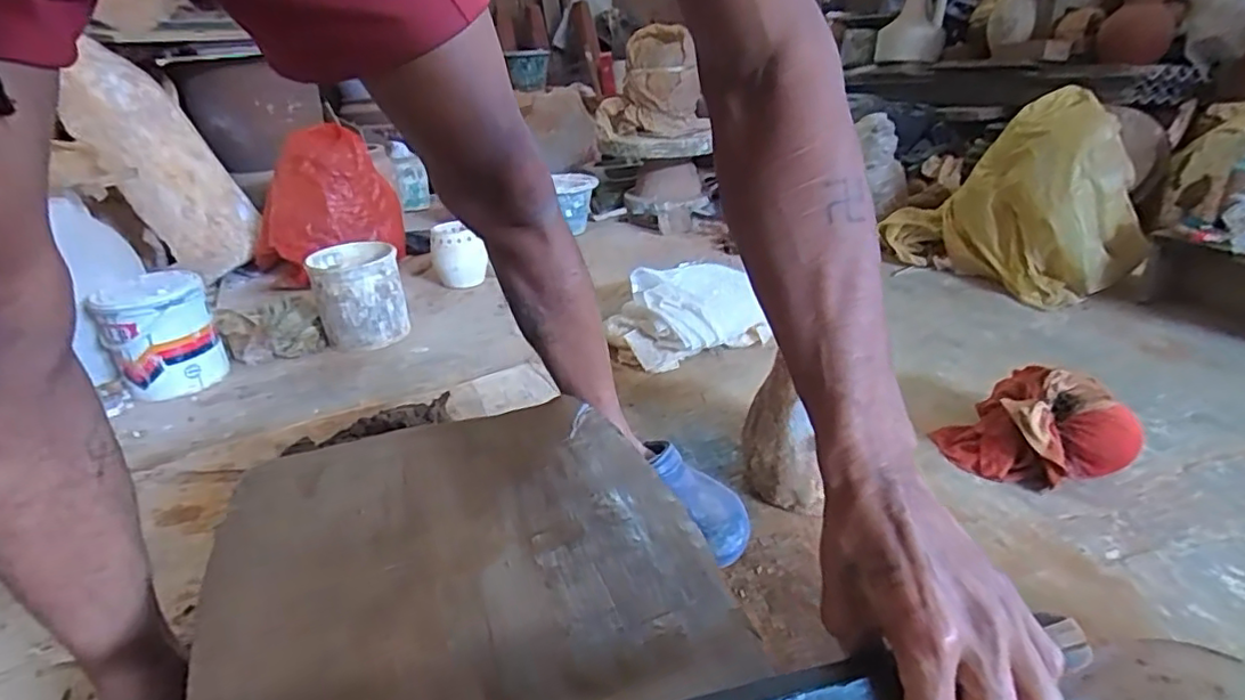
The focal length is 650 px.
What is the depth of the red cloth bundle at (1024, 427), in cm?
93.5
